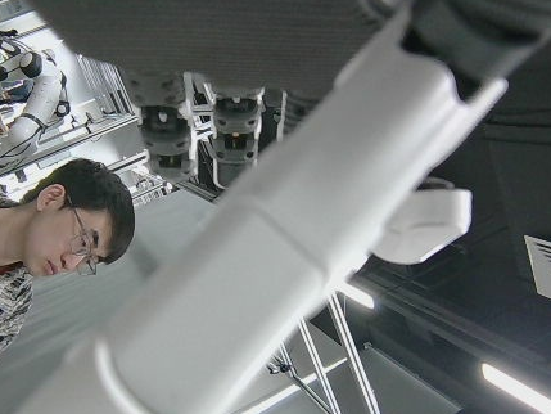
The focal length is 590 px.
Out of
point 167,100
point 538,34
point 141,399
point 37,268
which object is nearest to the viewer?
point 538,34

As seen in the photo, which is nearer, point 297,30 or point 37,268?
point 297,30

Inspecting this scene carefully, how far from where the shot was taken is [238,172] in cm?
22.3

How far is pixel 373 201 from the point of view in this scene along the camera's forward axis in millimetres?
96

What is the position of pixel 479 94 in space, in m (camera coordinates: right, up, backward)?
(0.033, 0.018, -0.098)

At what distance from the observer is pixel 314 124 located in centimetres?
10.0

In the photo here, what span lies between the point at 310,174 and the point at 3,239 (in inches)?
46.80

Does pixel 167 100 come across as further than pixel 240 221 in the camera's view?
Yes

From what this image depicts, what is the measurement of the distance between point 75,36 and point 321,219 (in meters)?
0.058

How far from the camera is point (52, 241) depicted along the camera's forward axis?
3.699 feet

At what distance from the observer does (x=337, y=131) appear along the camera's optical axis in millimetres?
96

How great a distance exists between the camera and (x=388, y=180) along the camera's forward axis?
96 millimetres

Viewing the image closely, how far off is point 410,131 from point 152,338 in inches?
2.11

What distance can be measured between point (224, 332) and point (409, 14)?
5.8cm

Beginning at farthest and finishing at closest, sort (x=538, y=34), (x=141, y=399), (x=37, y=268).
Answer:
(x=37, y=268) → (x=141, y=399) → (x=538, y=34)

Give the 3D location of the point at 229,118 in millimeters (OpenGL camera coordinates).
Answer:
(-15, 29, -197)

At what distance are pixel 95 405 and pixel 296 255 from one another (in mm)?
53

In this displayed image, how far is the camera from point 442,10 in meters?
0.087

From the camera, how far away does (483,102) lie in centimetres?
10.4

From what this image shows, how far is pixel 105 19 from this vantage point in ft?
0.345

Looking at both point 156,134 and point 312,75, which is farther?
point 156,134

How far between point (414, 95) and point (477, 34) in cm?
1.2

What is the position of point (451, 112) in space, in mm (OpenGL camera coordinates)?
(28, 15, -97)
